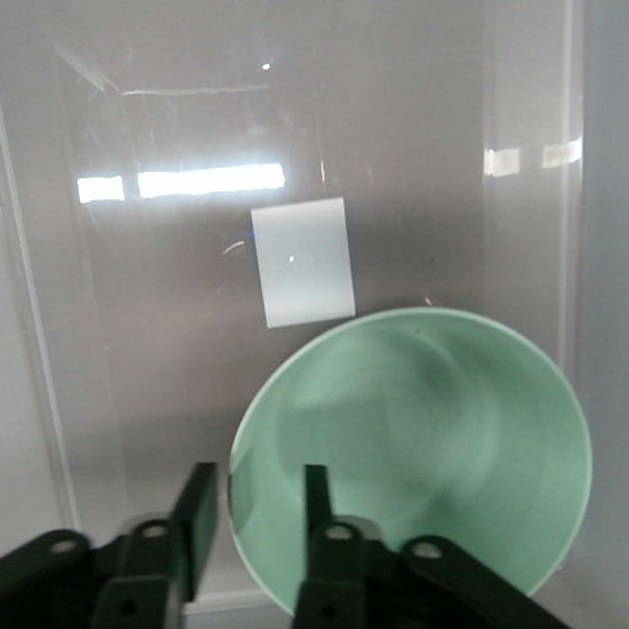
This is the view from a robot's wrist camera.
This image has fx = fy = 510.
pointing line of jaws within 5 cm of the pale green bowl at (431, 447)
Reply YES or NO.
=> NO
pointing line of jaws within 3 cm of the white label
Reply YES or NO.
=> NO
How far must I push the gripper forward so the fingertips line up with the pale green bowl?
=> About 5.0 cm
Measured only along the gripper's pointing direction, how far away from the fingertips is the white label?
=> About 3.9 cm
